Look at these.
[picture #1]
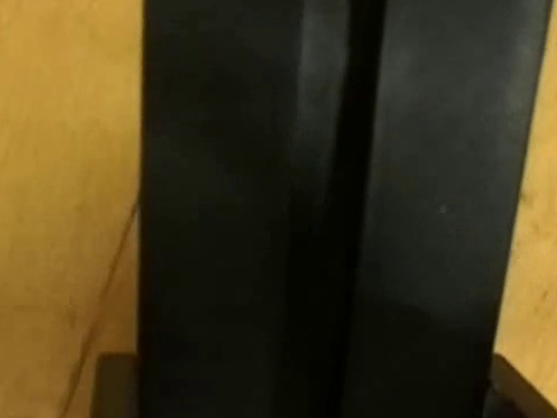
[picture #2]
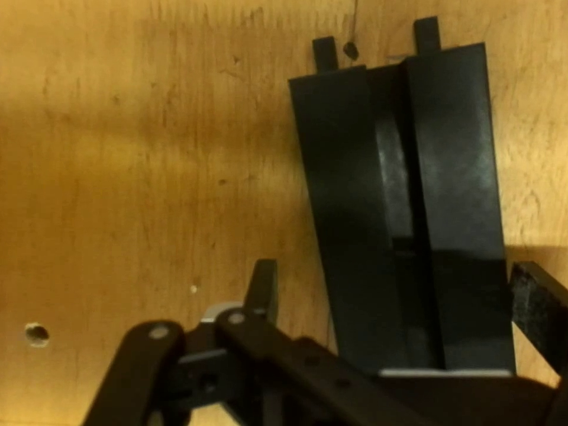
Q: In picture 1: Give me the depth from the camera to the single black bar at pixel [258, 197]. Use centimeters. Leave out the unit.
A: 14.0
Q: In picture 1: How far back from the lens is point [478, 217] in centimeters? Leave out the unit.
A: 14.3
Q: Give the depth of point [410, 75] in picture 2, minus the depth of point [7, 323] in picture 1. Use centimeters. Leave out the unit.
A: -6.6
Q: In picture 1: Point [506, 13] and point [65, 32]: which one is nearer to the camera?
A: point [506, 13]
